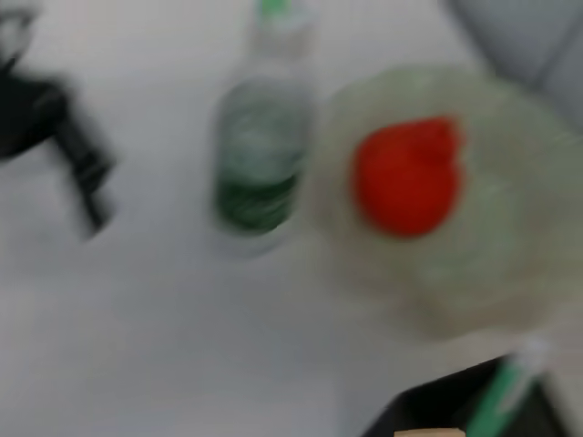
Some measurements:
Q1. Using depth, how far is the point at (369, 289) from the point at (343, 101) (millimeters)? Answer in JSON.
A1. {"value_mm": 147}

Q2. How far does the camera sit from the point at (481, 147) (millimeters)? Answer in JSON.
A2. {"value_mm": 459}

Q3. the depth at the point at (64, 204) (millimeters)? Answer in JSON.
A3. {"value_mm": 390}

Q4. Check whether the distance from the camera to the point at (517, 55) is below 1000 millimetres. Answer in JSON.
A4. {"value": true}

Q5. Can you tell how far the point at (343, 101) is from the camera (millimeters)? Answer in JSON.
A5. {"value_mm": 427}

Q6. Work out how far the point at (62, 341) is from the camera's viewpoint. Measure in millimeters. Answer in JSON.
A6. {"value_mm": 336}

